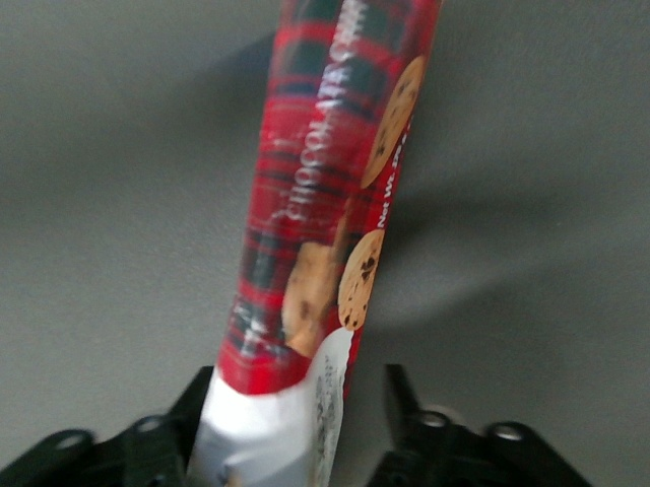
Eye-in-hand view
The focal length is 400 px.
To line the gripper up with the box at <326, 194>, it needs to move 0.5 inches to the right.
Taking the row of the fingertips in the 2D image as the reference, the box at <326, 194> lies above it.
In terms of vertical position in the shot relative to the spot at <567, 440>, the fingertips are further up.
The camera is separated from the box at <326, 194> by 3.6 inches.
